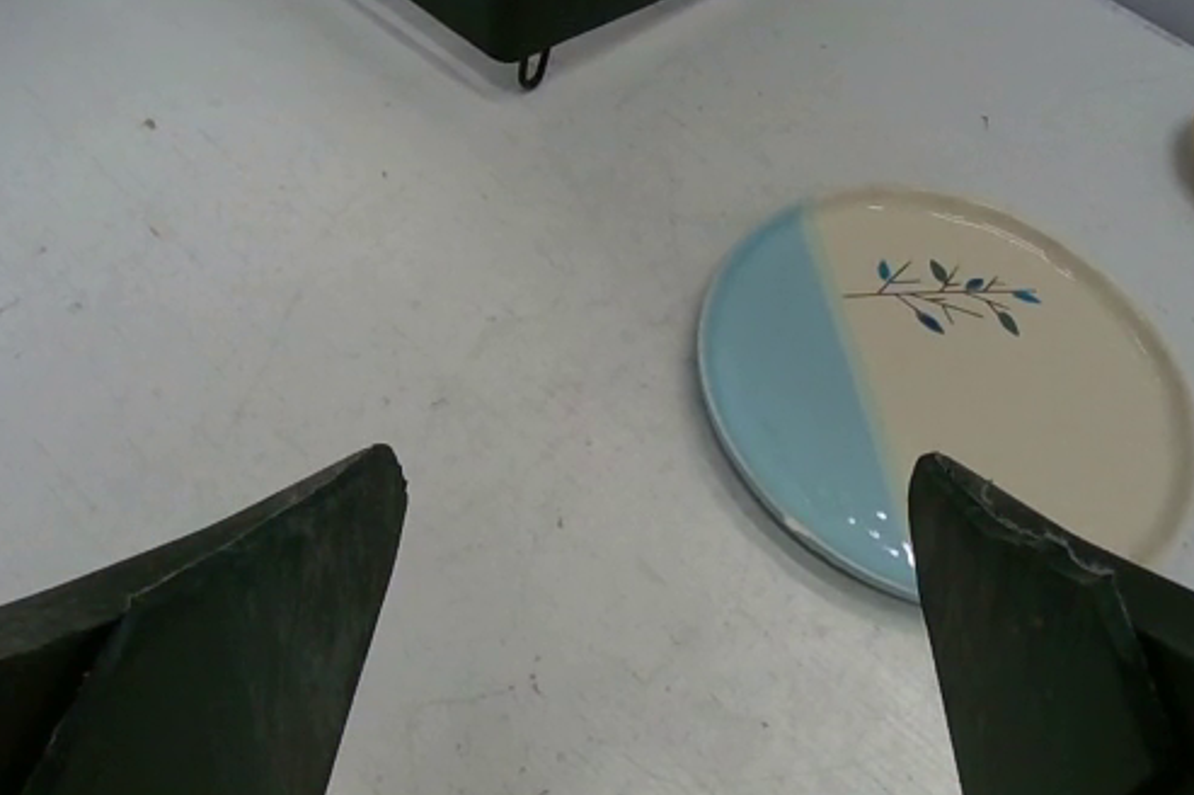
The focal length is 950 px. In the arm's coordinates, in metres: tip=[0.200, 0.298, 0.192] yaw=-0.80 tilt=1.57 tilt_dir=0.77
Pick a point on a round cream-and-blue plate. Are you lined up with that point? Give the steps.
Round cream-and-blue plate: at (882, 330)
Going straight down, the gripper lands at: (595, 789)
Offset right in the image: about 0.107 m
Offset up in the image: about 0.185 m
Image right, in the arm's axes = (cos(yaw), sin(yaw)) = (cos(-0.80), sin(-0.80)) = (0.697, -0.717)
Image up, in the arm's axes = (-sin(yaw), cos(yaw)) = (0.717, 0.697)
Move = offset right * image right + offset up * image up = 0.107 * (0.697, -0.717) + 0.185 * (0.717, 0.697) = (0.207, 0.052) m
New position = tip + move = (0.200, 0.298) + (0.207, 0.052) = (0.407, 0.350) m
Length of the move = sqrt(0.207^2 + 0.052^2) = 0.213 m
Lined up (within 0.02 m)? 0.213 >= 0.02, so no
